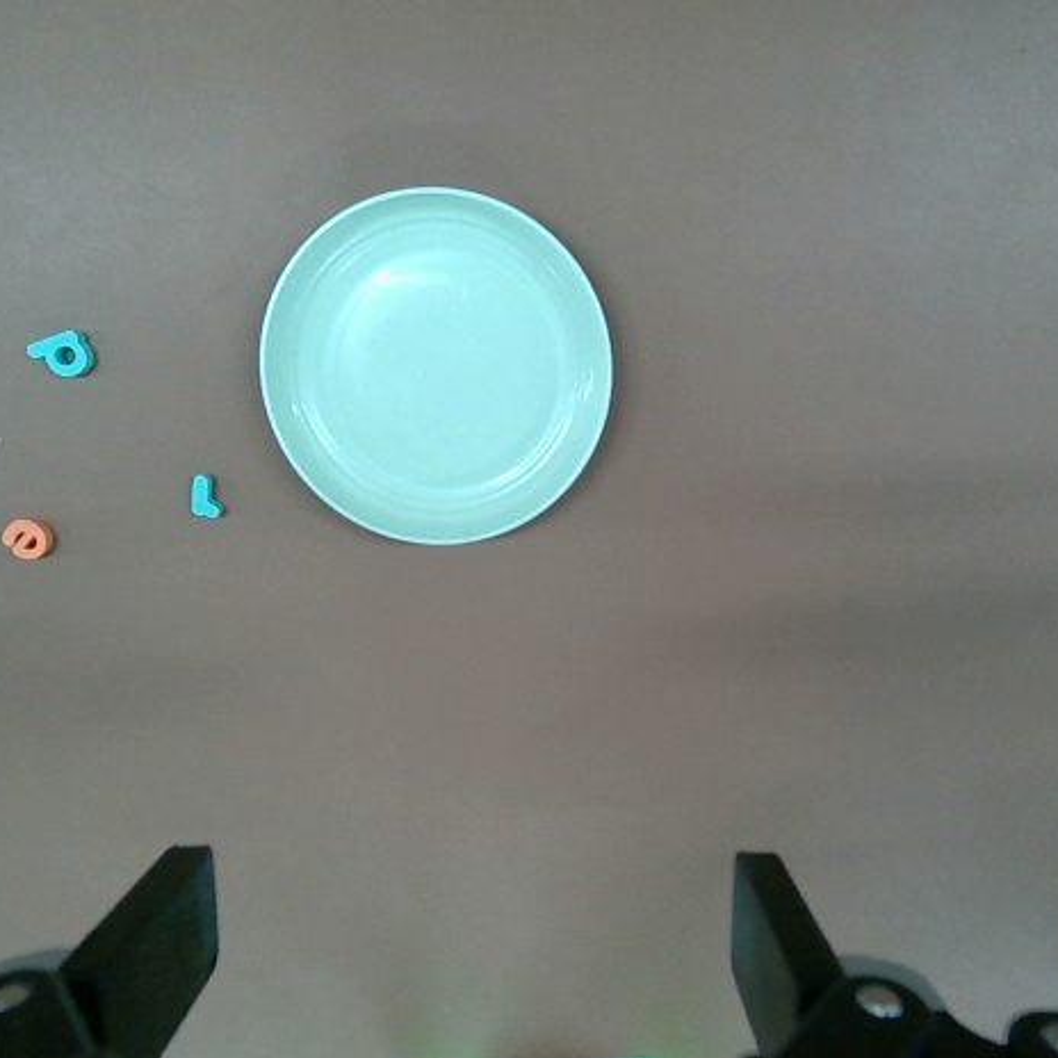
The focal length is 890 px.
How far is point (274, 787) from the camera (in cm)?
59.8
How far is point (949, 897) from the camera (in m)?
0.624
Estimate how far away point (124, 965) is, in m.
0.116
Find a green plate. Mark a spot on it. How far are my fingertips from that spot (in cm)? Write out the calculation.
Where the fingertips would meet: pixel (483, 872), depth ≈ 16.4 cm
Green plate: pixel (436, 368), depth ≈ 51.9 cm
Forward = object depth - fingertip depth = 51.9 - 16.4 = 35.5 cm
Right of the fingertips ≈ -5.1 cm
Down from the fingertips ≈ -16.7 cm
Distance = √(forward² + right² + down²) = √(35.5² + (-5.1)² + (-16.7)²) = 39.6 cm
